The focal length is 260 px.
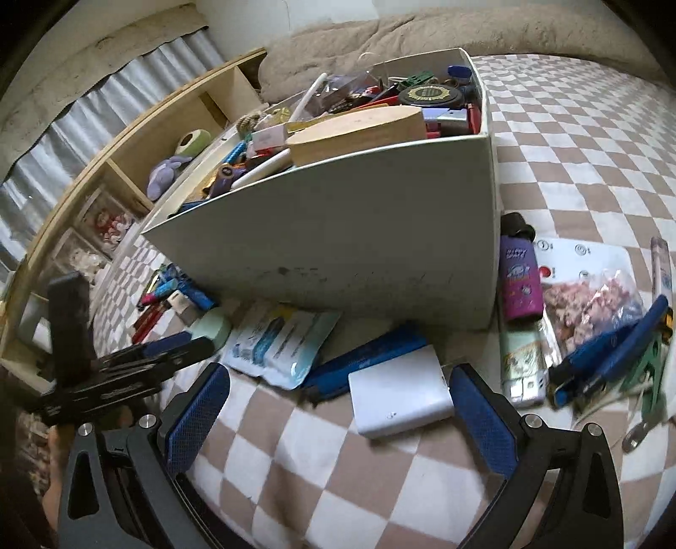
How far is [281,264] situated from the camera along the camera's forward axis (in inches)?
5.92

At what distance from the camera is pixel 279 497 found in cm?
11.5

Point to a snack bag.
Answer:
(587, 295)

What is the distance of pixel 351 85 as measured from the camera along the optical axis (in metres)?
0.179

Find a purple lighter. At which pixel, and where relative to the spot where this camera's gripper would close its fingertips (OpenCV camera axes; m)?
(519, 281), offset (0.094, -0.041, -0.015)

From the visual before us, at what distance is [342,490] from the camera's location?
0.106 meters

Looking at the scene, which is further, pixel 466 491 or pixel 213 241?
pixel 213 241

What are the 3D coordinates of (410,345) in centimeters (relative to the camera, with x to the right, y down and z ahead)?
(3.8, 3.0, 13.8)

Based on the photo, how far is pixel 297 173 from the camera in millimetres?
84

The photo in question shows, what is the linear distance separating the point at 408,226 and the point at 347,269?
4.7 centimetres

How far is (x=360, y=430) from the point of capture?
10.9 centimetres

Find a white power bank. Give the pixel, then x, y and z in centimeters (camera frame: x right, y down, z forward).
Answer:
(399, 390), at (2.7, 4.7, 11.3)

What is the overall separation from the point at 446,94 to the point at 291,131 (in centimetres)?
11.4

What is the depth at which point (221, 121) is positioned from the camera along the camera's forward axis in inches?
39.32

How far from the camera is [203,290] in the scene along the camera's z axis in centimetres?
28.4

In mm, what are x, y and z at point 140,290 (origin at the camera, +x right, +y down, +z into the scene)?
(-367, 0, 374)

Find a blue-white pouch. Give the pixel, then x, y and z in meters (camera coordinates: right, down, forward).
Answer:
(281, 342), at (-0.040, 0.035, 0.171)

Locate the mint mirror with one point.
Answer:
[213,327]

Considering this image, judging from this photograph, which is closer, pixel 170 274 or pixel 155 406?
pixel 155 406

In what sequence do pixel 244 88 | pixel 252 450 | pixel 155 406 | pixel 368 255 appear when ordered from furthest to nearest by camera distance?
1. pixel 244 88
2. pixel 155 406
3. pixel 252 450
4. pixel 368 255

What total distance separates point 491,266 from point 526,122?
0.985 ft

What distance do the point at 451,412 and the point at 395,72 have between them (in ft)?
1.048
